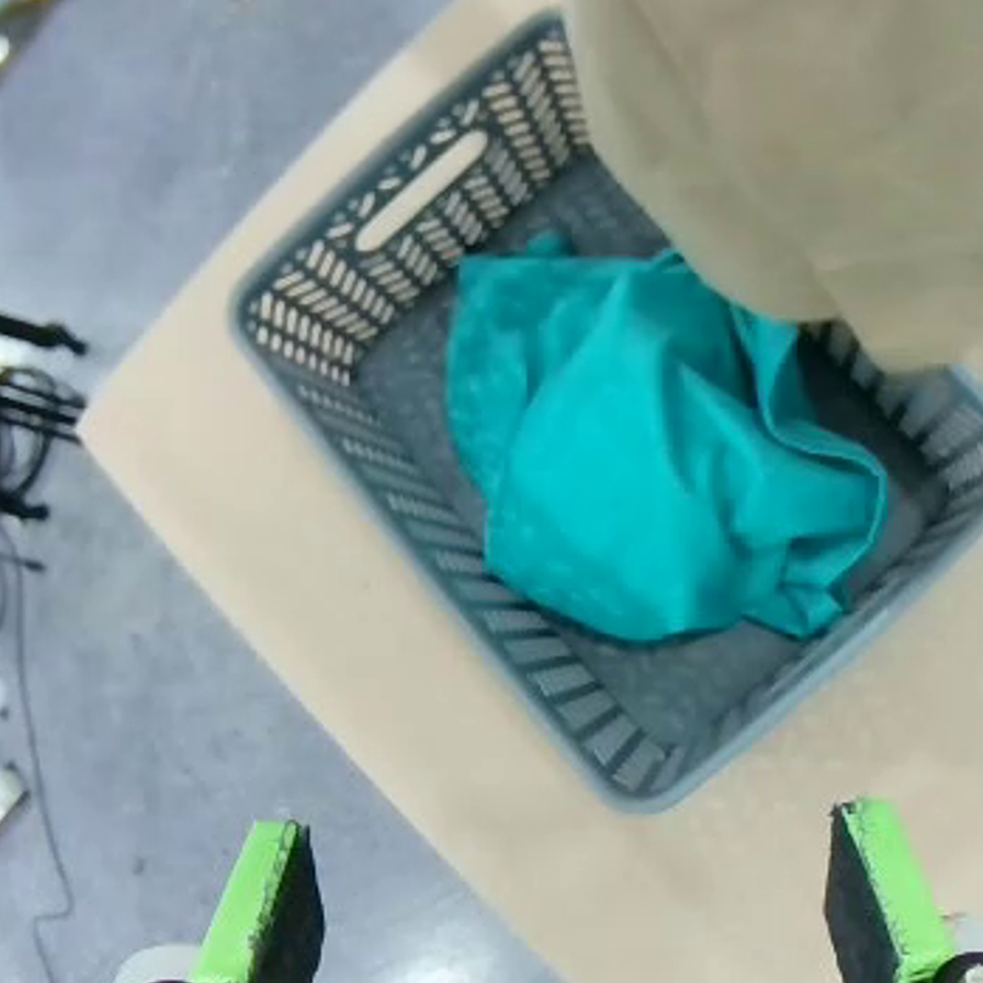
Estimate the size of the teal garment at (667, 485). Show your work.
Real size ≈ 17.5 cm
Endpoints: (667, 254), (667, 635)
Size in the image = 635 - 254 = 381 px
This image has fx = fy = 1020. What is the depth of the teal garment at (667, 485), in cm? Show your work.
Distance = focal length × real size / size in the image = 1020 × 17.5 / 381 = 46.9 cm
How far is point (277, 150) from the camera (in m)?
1.624
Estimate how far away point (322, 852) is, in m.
1.483
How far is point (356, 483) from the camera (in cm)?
43.7
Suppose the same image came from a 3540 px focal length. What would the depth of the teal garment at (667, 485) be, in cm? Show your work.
Distance = focal length × real size / size in the image = 3540 × 17.5 / 381 = 162.6 cm
